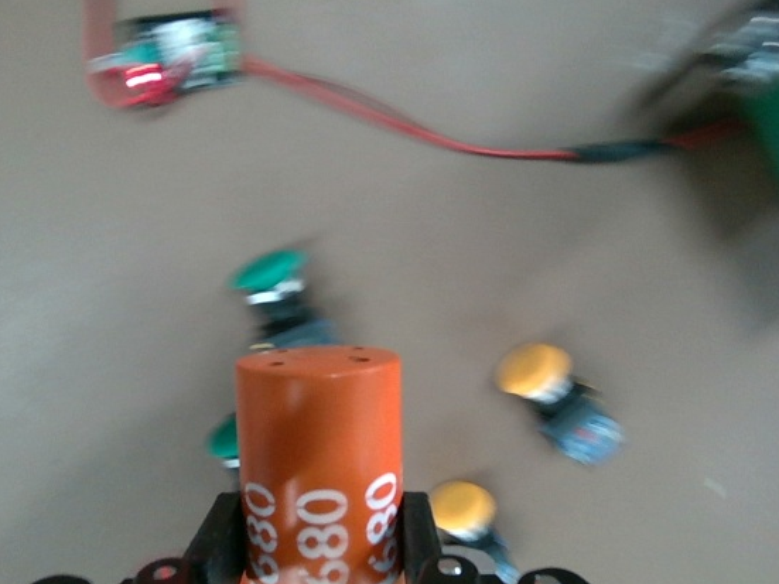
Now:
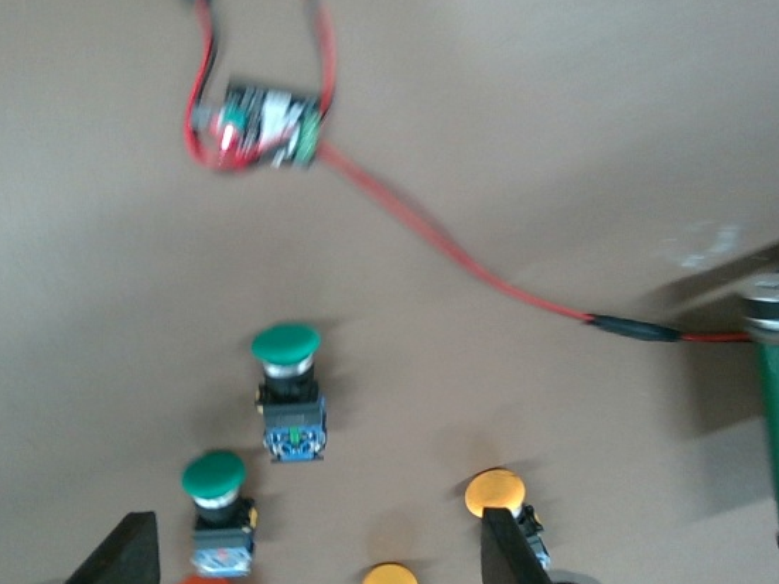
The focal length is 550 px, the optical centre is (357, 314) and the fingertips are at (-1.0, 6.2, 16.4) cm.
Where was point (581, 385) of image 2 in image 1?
[584, 228]
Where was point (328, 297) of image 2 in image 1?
[299, 212]
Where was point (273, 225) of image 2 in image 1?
[219, 153]
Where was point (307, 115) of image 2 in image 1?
[216, 34]
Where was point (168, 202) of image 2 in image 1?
[106, 162]
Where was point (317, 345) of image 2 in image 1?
[301, 263]
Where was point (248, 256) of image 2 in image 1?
[205, 194]
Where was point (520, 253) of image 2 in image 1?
[475, 110]
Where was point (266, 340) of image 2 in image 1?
[246, 272]
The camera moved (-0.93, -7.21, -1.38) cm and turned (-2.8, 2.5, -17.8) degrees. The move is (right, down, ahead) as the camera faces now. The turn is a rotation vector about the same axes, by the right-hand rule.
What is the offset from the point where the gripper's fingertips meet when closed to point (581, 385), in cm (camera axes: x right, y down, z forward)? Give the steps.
Match in image 1: (584, 228)
Lens distortion: small
Corrected for the turn = (584, 228) rotated by (2.8, -2.5, 17.8) degrees = (577, 272)
Parallax in y = 272 - 385 = -113 px
Pixels from centre = 272 - 314 = -42 px
Depth = (focal length * move down - pixels from centre * move ahead) / parallax = (550 * (-7.21) - (-42) * (-1.38)) / (-113) = (-3965.5 - 57.96) / (-113) = -4023.46 / (-113) = 35.6 cm
Right of the camera = (x - centre x) * depth / focal length = (581 - 357) * 35.6 / 550 = 14.5 cm
Down from the camera = (y - centre y) * depth / focal length = (385 - 314) * 35.6 / 550 = 4.6 cm
Offset = (right, down, depth) - fingertips = (14.5, 4.6, 35.6) - (-1.0, 6.2, 16.4) = (15.5, -1.6, 19.2) cm
Is that point where the fingertips would close? no
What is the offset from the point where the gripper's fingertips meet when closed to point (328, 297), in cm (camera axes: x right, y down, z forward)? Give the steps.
Match in image 1: (299, 212)
Lens distortion: small
Corrected for the turn = (299, 212) rotated by (2.8, -2.5, 17.8) degrees = (313, 167)
Parallax in y = 167 - 297 = -130 px
Pixels from centre = 167 - 314 = -147 px
Depth = (focal length * move down - pixels from centre * move ahead) / parallax = (550 * (-7.21) - (-147) * (-1.38)) / (-130) = (-3965.5 - 202.86) / (-130) = -4168.36 / (-130) = 32.1 cm
Right of the camera = (x - centre x) * depth / focal length = (328 - 357) * 32.1 / 550 = -1.7 cm
Down from the camera = (y - centre y) * depth / focal length = (297 - 314) * 32.1 / 550 = -1.0 cm
Offset = (right, down, depth) - fingertips = (-1.7, -1.0, 32.1) - (-1.0, 6.2, 16.4) = (-0.7, -7.2, 15.7) cm
Is that point where the fingertips would close? no
